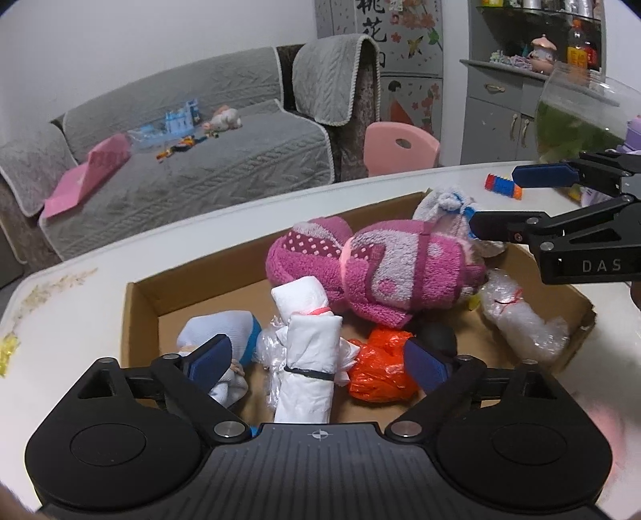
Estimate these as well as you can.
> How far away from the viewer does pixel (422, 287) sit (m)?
0.181 m.
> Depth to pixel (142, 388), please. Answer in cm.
8.0 cm.
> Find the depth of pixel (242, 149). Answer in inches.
36.9 in.
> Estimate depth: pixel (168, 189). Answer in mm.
888 mm.
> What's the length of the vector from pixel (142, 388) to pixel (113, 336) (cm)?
22.2 cm.
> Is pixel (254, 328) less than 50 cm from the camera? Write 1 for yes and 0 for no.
1
